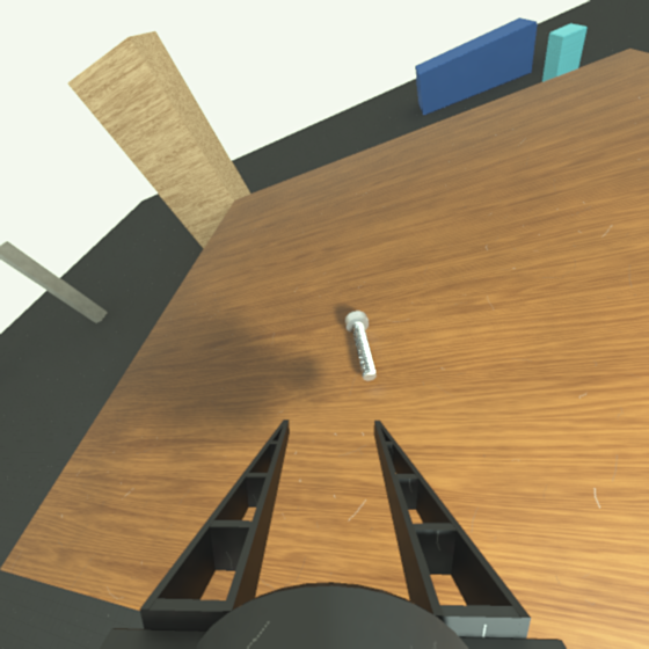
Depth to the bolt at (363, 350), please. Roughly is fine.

~25 cm

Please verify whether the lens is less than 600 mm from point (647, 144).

yes

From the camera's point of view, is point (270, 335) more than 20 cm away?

yes

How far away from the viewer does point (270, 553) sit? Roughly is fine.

~19 cm

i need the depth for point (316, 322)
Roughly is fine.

~32 cm

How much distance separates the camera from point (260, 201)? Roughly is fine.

~66 cm

